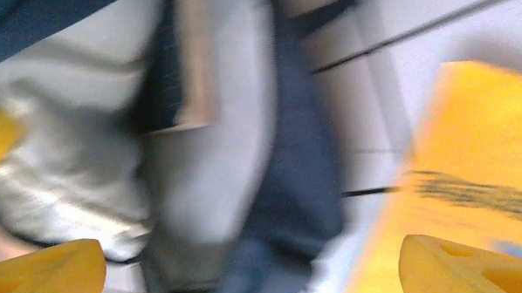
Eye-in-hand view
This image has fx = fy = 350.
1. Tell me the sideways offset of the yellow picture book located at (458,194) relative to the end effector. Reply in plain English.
Measured sideways from the fingers, the position of the yellow picture book located at (458,194) is 0.122m right.
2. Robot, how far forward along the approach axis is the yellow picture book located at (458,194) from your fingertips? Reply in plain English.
For the fingertips to be even with the yellow picture book located at (458,194), the arm must advance 0.092m.
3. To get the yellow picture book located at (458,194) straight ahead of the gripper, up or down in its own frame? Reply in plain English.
To aim directly at the yellow picture book located at (458,194), the end effector must shift, in its own frame, down.
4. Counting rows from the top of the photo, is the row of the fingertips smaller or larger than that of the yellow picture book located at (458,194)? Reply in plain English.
The row number is larger for the fingertips.
